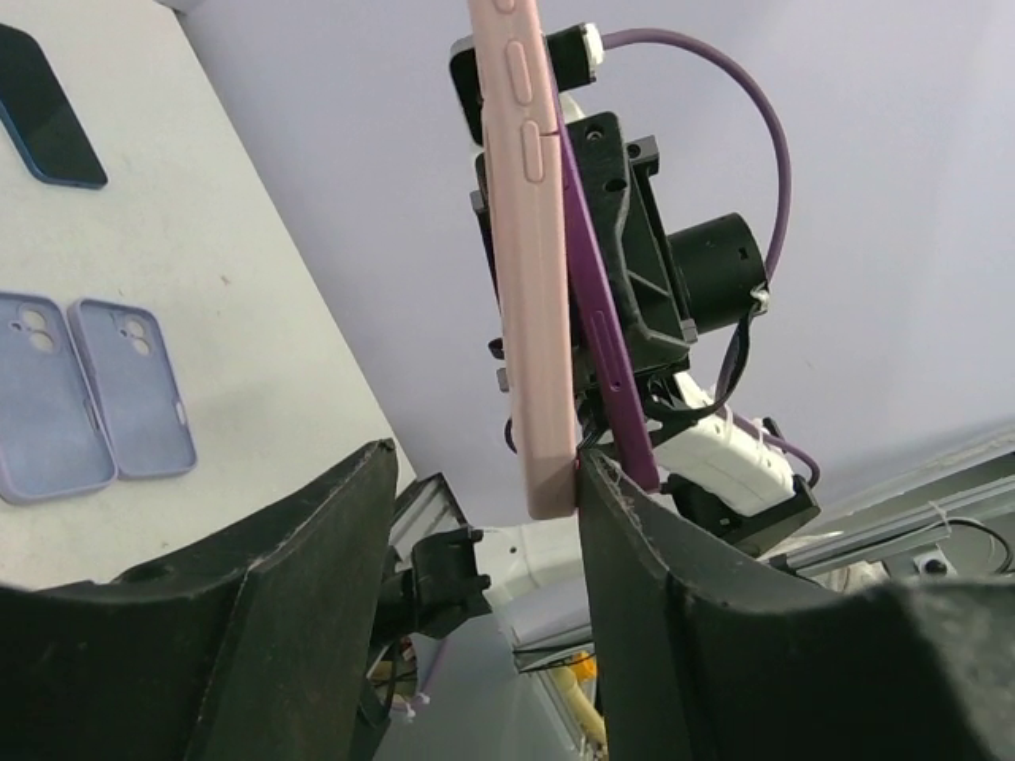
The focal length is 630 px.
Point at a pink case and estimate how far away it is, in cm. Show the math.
Pixel: (519, 111)
Edge pixels: (495, 260), (566, 253)
Apparent size = sqrt((566 - 495)^2 + (260 - 253)^2) = 71 px
True size ≈ 1.5 cm
Distance from the camera = focal length * true size / apparent size = 630 * 1.5 / 71 = 13.3 cm
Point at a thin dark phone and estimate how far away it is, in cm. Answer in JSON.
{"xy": [37, 114], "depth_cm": 52.2}
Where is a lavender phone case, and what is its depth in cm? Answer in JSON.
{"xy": [54, 447], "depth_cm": 41.8}
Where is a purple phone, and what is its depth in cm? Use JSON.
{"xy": [587, 270], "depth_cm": 14.7}
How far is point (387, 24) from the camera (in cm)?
80.9
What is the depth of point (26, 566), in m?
0.375
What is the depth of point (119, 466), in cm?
45.2
